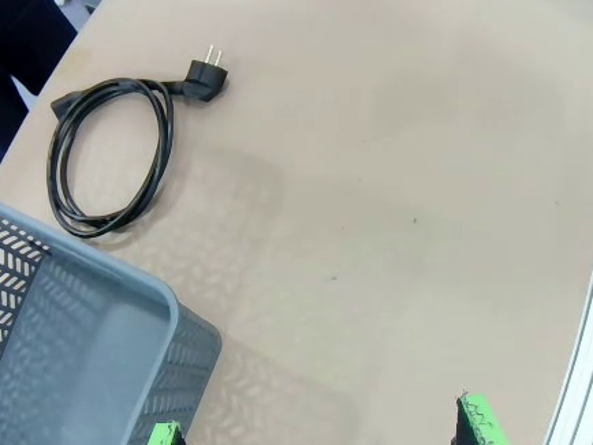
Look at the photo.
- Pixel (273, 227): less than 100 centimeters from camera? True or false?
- true
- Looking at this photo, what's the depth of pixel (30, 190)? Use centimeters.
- 46.9 centimeters
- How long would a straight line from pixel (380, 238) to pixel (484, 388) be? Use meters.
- 0.149 meters
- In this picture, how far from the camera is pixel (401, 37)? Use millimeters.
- 465 millimeters
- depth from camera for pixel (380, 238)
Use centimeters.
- 40.2 centimeters
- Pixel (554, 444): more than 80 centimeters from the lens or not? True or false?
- false
